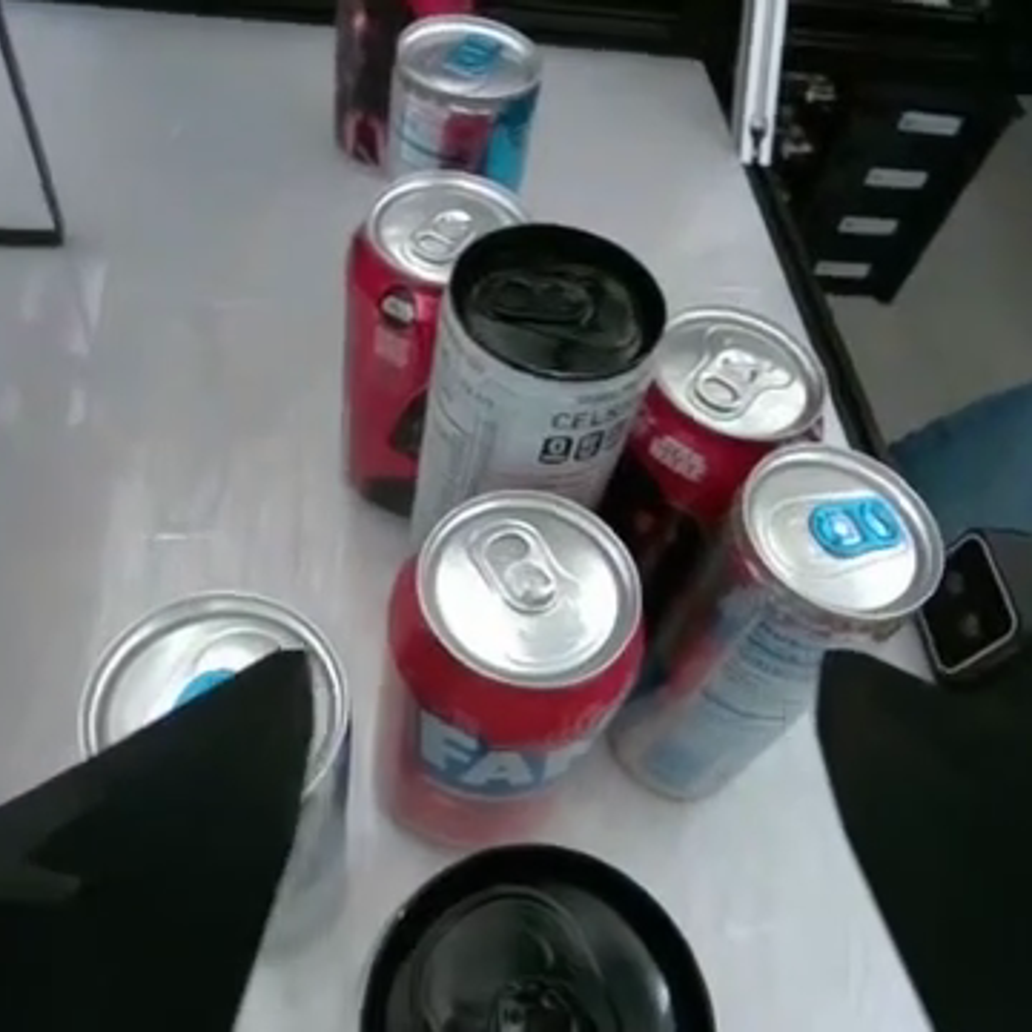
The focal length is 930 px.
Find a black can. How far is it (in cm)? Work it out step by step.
Position in the image: (531, 944)
Edge pixels: (385, 938), (683, 938)
Apparent span = 683 - 385 = 298 px
Actual span ≈ 4.8 cm
Depth = focal length × actual span / apparent span = 930 × 4.8 / 298 = 15.0 cm
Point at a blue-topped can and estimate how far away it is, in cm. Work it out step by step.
Position in the image: (468, 61)
Edge pixels: (394, 91), (534, 108)
Apparent span = √((534 - 394)² + (108 - 91)²) = 141 px
Actual span ≈ 5.0 cm
Depth = focal length × actual span / apparent span = 930 × 5.0 / 141 = 33.0 cm
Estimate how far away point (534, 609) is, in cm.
21.7
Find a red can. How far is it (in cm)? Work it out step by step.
Position in the image: (511, 603)
Edge pixels: (388, 663), (634, 677)
Apparent span = √((634 - 388)² + (677 - 663)²) = 246 px
Actual span ≈ 5.9 cm
Depth = focal length × actual span / apparent span = 930 × 5.9 / 246 = 22.3 cm
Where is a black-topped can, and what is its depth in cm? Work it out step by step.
Position in the image: (551, 311)
Edge pixels: (527, 489), (564, 228)
Apparent span = √((564 - 527)² + (489 - 228)²) = 264 px
Actual span ≈ 6.9 cm
Depth = focal length × actual span / apparent span = 930 × 6.9 / 264 = 24.3 cm
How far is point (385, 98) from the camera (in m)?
0.457
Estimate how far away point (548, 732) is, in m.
0.215
